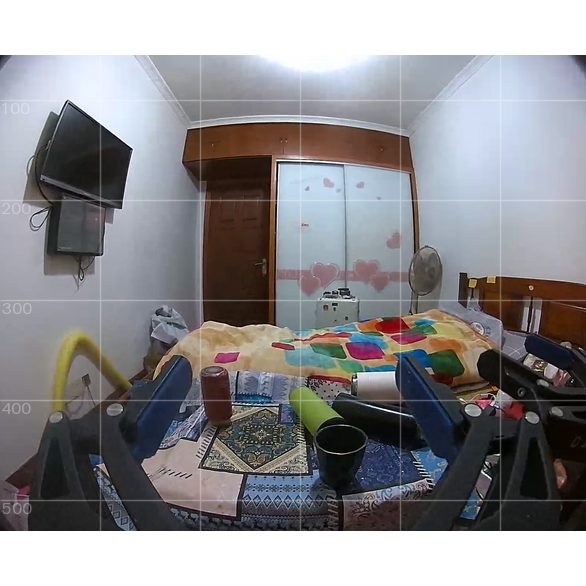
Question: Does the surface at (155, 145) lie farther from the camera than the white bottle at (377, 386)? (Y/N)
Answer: Y

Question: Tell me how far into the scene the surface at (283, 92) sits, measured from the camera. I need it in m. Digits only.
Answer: 1.746

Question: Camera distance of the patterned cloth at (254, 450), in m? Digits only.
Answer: 0.379

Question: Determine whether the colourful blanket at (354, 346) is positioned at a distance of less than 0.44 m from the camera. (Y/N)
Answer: N

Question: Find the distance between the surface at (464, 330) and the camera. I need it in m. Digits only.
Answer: 1.084

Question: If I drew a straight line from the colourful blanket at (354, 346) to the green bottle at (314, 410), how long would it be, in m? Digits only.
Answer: 0.652

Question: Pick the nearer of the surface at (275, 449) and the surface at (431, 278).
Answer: surface at (275, 449)

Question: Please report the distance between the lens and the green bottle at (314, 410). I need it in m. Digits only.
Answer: 0.433

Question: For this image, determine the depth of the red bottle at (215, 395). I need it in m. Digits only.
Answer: 0.438

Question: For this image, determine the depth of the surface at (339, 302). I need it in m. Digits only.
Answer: 2.040

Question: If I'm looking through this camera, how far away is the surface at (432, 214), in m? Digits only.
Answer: 2.051

